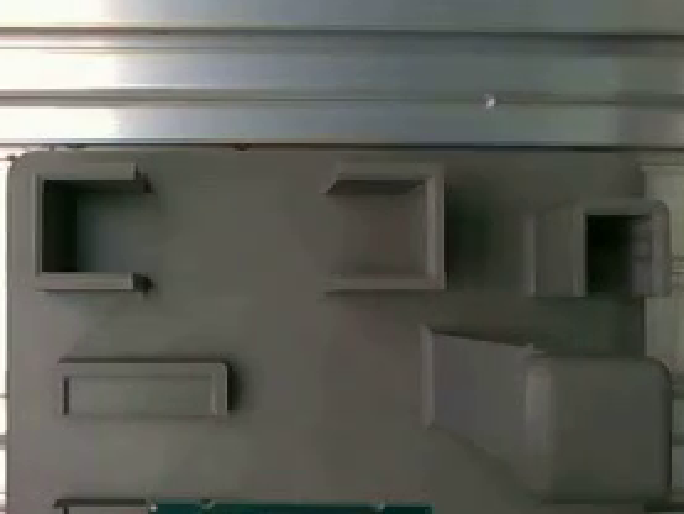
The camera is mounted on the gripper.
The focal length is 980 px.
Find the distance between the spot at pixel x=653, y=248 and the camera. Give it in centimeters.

About 30.8 centimeters

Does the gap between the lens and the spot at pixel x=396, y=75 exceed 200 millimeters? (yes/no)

Yes

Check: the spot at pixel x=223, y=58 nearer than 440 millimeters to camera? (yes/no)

Yes

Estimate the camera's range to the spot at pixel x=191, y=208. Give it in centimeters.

About 32.8 centimeters

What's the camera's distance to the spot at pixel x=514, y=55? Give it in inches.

About 13.8 inches

